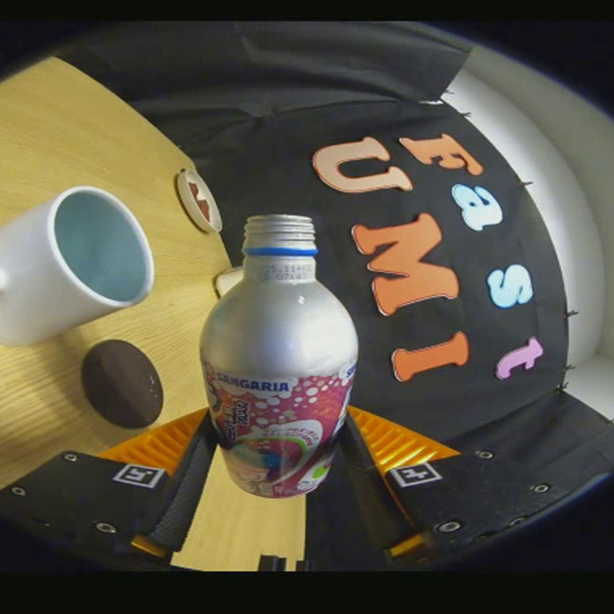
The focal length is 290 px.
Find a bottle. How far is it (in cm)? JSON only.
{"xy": [280, 338], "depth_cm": 10.1}
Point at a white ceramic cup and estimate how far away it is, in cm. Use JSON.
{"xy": [60, 268], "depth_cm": 9.5}
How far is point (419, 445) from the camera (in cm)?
9.5
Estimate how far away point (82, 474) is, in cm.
6.2
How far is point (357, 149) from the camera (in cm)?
82.7
